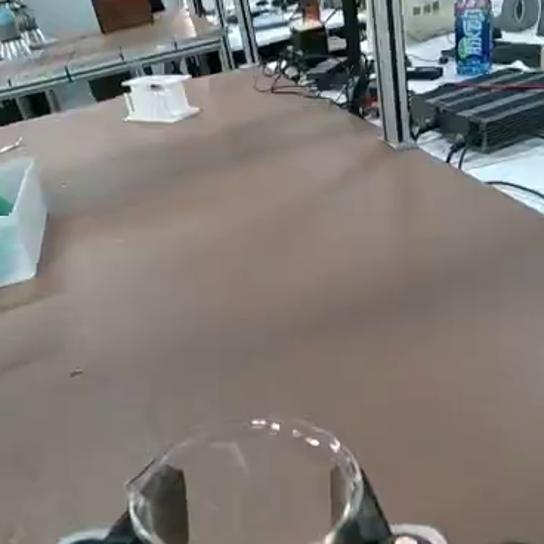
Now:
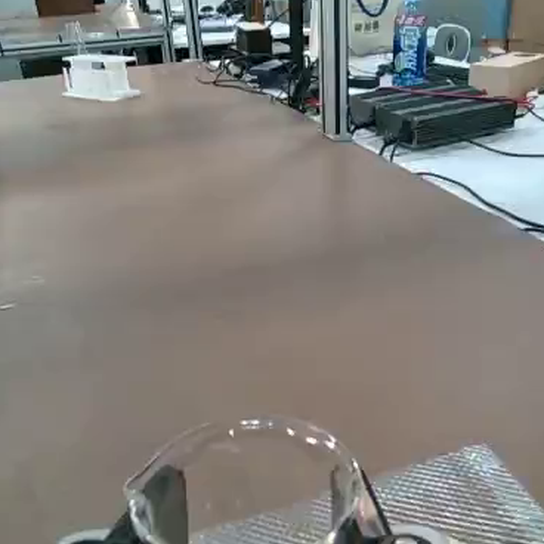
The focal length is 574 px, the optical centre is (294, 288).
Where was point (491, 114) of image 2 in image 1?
out of view
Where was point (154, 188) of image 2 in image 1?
[216, 222]
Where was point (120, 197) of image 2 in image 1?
[183, 235]
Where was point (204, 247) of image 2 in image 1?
[268, 291]
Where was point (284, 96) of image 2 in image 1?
[343, 100]
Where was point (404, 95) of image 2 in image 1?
[469, 91]
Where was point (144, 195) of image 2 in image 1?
[206, 231]
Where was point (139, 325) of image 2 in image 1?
[206, 390]
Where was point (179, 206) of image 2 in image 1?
[241, 242]
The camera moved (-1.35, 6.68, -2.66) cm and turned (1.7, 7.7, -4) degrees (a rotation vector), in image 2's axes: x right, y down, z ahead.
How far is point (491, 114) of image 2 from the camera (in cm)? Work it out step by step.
In image 1: out of view, so can't triangulate
Depth by eye ≈ 103.9 cm
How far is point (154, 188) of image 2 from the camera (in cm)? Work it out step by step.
In image 1: (216, 222)
Lens distortion: small
Without the rotation = (216, 222) rotated by (-1.7, -7.7, 4) degrees = (140, 230)
Parallax in y = 230 − 188 = 42 px
Pixels from centre = 230 − 288 = -58 px
Depth = (focal length × move down − pixels from centre × move ahead) / parallax = (574 × 6.68 − (-58) × (-2.66)) / 42 = (3834.32 − 154.28) / 42 = 3680.04 / 42 = 87.6 cm
